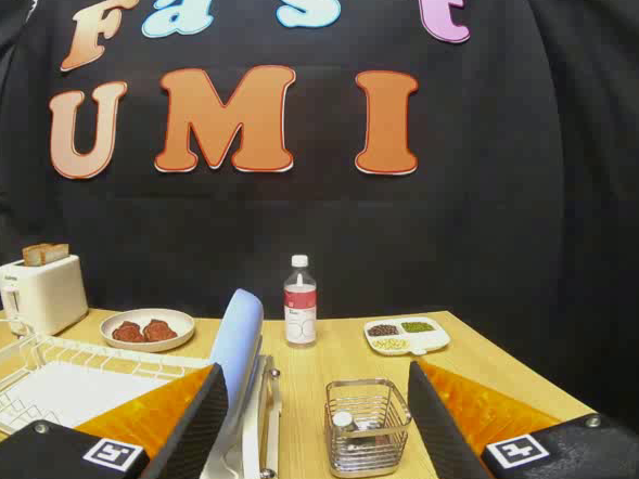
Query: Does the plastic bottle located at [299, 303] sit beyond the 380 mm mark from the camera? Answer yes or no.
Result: Yes.
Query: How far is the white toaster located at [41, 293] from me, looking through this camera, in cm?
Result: 51.8
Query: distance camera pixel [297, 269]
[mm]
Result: 640
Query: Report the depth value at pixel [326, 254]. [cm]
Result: 85.9
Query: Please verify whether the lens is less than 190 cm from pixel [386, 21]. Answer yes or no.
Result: Yes.
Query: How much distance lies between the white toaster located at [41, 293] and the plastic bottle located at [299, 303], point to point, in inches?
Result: 19.8
